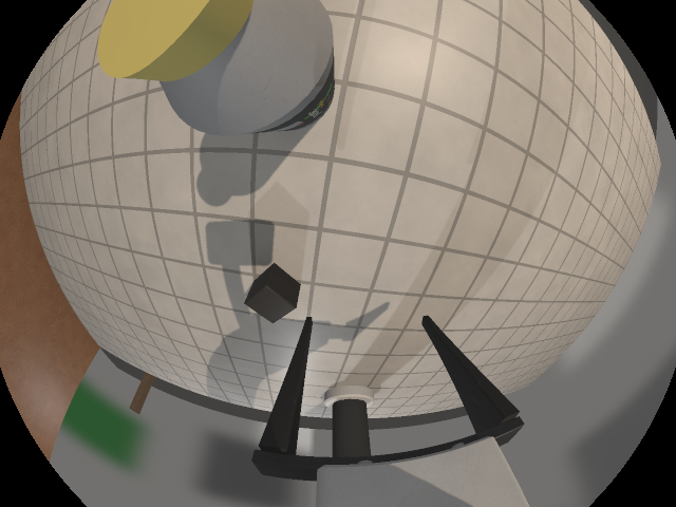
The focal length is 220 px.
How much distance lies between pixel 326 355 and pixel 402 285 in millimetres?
144

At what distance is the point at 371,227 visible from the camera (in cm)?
17.6

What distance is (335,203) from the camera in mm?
165

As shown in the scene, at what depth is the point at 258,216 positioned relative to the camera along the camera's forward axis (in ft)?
0.555

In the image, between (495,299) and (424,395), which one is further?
(424,395)

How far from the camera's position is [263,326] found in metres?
0.241

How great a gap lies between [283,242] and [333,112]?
0.360 feet

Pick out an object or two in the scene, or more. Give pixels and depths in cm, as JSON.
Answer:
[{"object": "block", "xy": [274, 294], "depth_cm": 16.9}, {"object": "bottle", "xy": [239, 76], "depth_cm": 3.5}]

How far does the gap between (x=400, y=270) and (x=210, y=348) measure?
0.289 m

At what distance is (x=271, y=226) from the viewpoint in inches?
6.87

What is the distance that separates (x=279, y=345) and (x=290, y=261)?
13.5 cm

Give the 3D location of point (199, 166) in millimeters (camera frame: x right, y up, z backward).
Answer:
(-111, 70, -144)

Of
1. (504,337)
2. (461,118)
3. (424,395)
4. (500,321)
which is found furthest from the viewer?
(424,395)

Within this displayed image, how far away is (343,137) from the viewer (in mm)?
139

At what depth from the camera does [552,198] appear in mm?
154

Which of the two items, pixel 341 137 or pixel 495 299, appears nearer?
pixel 341 137

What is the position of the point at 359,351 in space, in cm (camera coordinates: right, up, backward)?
(2.8, -12.6, -26.7)

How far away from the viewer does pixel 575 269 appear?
0.209m
